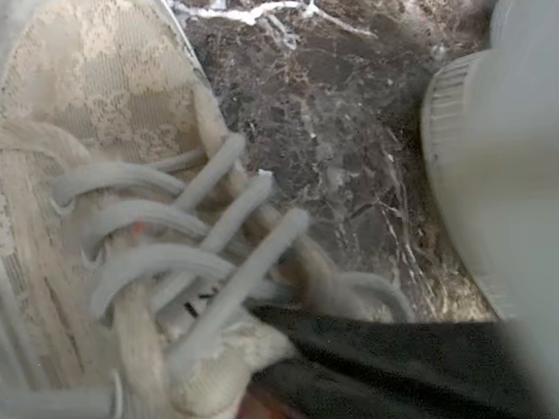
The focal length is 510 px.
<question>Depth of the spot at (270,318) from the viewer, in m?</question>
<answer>0.12 metres</answer>
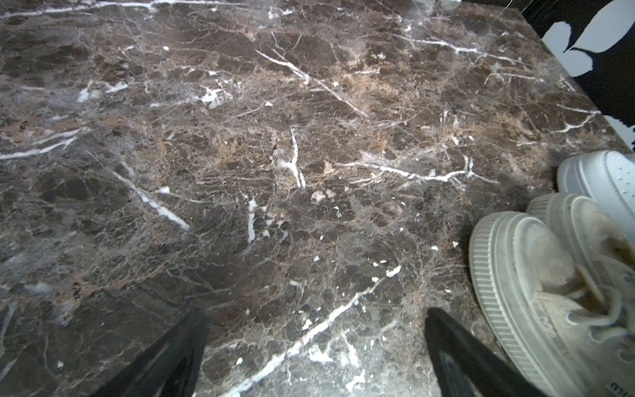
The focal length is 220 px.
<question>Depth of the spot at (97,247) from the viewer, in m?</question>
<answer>0.18 metres</answer>
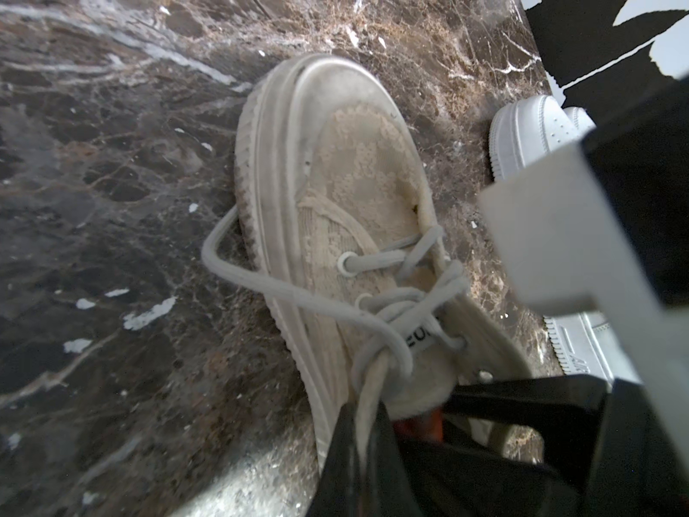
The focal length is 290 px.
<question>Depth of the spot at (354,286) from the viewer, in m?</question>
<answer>0.11 metres</answer>
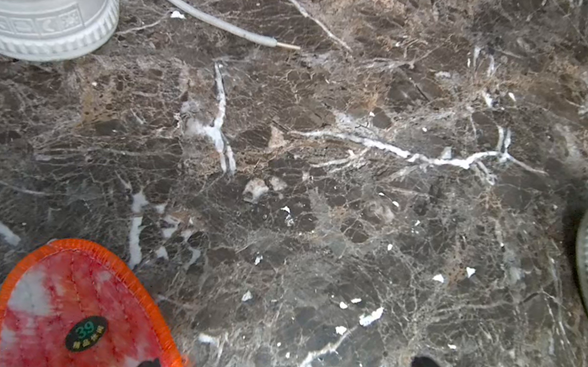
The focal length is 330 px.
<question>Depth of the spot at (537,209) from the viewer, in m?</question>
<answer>0.28 metres</answer>
